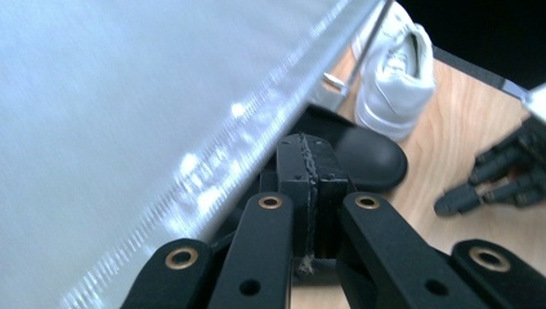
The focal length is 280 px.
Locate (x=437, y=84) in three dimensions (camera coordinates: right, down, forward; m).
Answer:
(0.276, -0.119, 0.468)

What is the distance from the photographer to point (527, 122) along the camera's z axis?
0.864 feet

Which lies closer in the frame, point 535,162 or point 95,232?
point 95,232

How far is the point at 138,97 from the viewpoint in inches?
6.09

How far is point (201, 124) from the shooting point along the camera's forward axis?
15.1cm

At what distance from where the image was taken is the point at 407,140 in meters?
0.40

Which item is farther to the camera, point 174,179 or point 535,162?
point 535,162

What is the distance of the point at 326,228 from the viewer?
8.4cm

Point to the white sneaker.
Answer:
(392,71)

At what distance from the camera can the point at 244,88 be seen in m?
0.17

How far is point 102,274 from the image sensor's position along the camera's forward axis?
11.0 centimetres

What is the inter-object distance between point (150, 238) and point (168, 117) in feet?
0.21

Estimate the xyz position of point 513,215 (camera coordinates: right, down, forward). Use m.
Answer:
(0.312, 0.079, 0.360)

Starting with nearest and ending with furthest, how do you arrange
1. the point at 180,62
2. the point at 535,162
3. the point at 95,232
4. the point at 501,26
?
the point at 95,232 < the point at 180,62 < the point at 535,162 < the point at 501,26

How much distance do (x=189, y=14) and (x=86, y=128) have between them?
101 mm

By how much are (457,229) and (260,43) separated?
0.33 meters

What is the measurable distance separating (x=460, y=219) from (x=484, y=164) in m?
0.11

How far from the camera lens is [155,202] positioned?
12.7 centimetres
